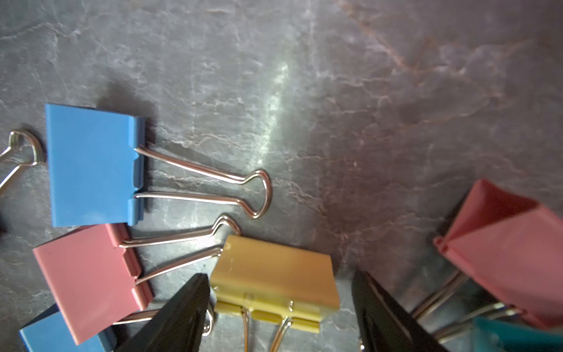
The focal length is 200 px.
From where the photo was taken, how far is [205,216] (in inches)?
4.16

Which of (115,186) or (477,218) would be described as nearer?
(477,218)

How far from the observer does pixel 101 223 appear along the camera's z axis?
0.328 ft

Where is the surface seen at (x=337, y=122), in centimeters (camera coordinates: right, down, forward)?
(2.6, -2.1, 8.6)

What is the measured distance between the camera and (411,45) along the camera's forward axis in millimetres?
77

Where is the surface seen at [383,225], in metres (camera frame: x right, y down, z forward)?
(0.048, 0.022, 0.091)

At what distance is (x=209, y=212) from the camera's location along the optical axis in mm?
105

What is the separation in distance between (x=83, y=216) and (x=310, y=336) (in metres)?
0.130

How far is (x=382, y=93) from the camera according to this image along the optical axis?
0.268 ft

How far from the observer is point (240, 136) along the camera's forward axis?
0.095 metres

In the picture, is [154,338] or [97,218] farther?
[97,218]

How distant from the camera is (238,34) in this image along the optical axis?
8.7 cm

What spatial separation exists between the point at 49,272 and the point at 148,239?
0.045m

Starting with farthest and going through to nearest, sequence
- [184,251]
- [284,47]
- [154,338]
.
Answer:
[184,251], [284,47], [154,338]

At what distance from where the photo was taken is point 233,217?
0.338 ft

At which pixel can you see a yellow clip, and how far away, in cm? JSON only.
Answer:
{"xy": [274, 272], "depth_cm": 8.4}

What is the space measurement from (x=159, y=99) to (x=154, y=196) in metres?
0.047

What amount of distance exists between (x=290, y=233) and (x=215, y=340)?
0.082m
